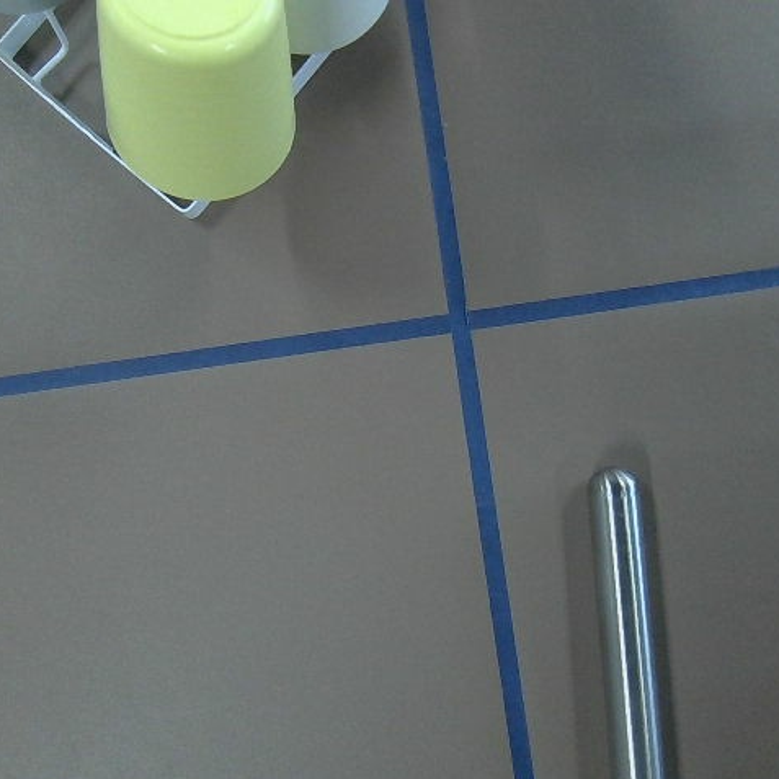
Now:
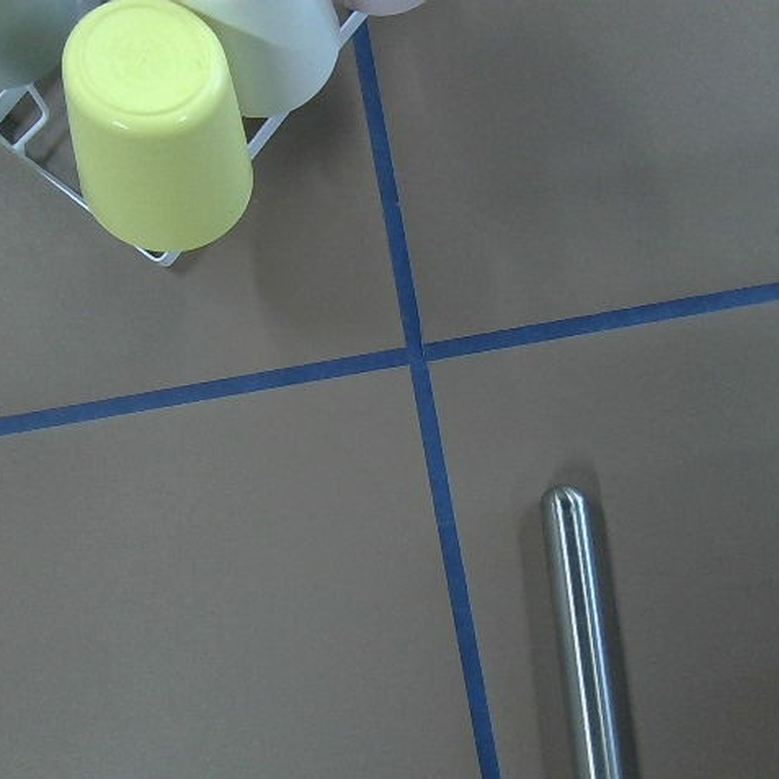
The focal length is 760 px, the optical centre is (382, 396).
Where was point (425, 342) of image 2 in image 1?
[469, 309]
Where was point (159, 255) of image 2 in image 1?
[186, 205]
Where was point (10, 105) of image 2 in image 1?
[27, 34]
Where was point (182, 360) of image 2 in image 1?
[207, 320]
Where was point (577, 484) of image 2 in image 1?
[628, 467]
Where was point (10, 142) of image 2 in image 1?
[28, 75]
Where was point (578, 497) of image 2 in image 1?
[630, 481]
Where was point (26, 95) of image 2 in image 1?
[45, 24]
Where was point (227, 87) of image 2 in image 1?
[280, 13]
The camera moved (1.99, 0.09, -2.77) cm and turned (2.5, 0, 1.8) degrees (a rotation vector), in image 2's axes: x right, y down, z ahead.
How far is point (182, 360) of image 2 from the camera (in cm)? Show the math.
Match in image 1: (207, 320)
Lens distortion: small
Without the rotation = (207, 320) rotated by (-2.5, 0, -1.8) degrees = (206, 359)
Shift in x = 206 - 182 = 24 px
Pixels from centre = 206 - 382 = -176 px
Depth = (focal length × move right - pixels from centre × move ahead) / shift = (760 × 1.99 - (-176) × (-2.77)) / 24 = (1512.4 - 487.52) / 24 = 1024.88 / 24 = 42.7 cm
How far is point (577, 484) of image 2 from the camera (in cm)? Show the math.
Match in image 1: (628, 467)
Lens distortion: small
Without the rotation = (628, 467) rotated by (-2.5, 0, -1.8) degrees = (632, 493)
Shift in x = 632 - 577 = 55 px
Pixels from centre = 632 - 382 = 250 px
Depth = (focal length × move right - pixels from centre × move ahead) / shift = (760 × 1.99 - 250 × (-2.77)) / 55 = (1512.4 - (-692.5)) / 55 = 2204.9 / 55 = 40.1 cm
